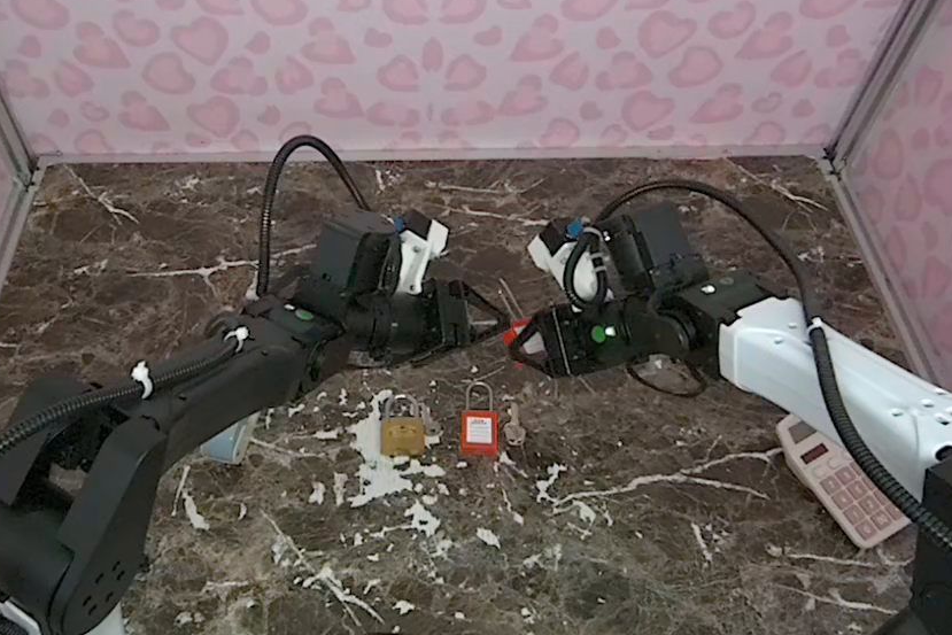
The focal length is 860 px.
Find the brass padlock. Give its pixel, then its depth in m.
(401, 431), 0.946 m
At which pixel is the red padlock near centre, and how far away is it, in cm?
(481, 428), 94.1 cm
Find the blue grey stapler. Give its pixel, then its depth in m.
(221, 449), 0.921 m
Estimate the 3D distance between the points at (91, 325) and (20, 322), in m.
0.092
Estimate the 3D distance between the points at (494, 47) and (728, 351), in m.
0.616
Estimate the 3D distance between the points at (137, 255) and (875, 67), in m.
1.007
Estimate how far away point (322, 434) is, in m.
0.958
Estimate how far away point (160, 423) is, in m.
0.513
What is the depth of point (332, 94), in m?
1.190
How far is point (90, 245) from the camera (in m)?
1.140
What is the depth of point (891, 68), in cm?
111.8
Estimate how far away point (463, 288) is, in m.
0.802
